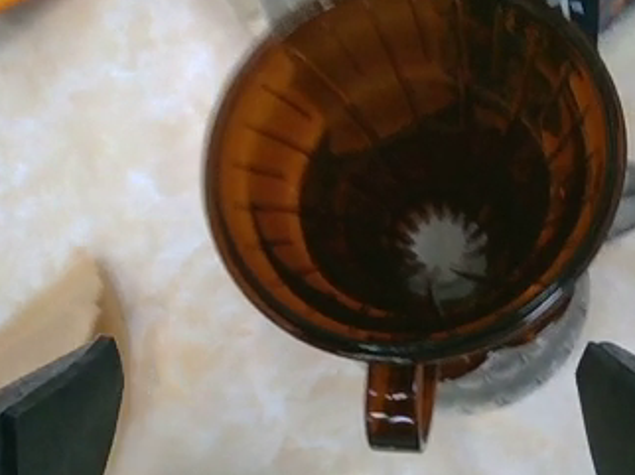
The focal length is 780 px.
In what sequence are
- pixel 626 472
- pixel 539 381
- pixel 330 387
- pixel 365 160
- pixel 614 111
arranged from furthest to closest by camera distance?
1. pixel 330 387
2. pixel 539 381
3. pixel 365 160
4. pixel 614 111
5. pixel 626 472

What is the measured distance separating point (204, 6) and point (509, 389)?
0.863ft

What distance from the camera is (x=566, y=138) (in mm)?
197

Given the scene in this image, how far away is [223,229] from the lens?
193 mm

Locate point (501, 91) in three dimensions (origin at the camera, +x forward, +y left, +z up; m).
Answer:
(0.214, -0.052, 0.041)

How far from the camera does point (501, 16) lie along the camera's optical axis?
197mm

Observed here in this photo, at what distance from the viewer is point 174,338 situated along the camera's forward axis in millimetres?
378

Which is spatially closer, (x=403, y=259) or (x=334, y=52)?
(x=334, y=52)

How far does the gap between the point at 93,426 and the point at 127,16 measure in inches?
13.78

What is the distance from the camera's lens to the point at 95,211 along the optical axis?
1.342 feet

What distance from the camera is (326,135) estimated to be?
22.6cm

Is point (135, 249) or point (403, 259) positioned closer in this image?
point (403, 259)

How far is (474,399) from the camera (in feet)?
1.056

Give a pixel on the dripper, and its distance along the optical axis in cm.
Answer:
[415, 168], 24.5 cm

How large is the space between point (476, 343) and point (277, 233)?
2.46 inches

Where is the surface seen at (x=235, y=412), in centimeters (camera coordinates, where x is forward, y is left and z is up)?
(35.9, 3.7, -8.1)

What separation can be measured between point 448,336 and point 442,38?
0.274 ft

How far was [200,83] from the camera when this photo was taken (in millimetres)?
416
